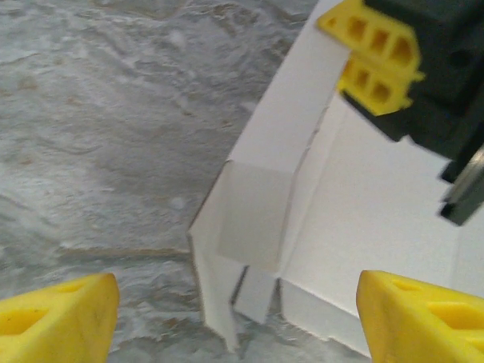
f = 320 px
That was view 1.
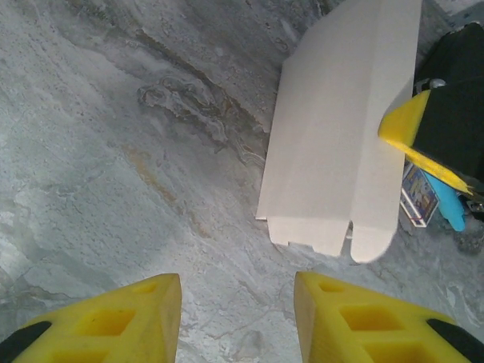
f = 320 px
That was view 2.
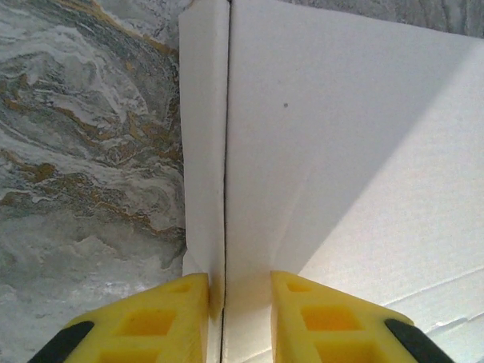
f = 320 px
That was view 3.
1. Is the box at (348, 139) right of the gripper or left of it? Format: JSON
{"estimate": "right"}
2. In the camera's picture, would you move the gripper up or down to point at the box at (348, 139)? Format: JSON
{"estimate": "up"}
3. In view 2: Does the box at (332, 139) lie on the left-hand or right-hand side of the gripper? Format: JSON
{"estimate": "right"}
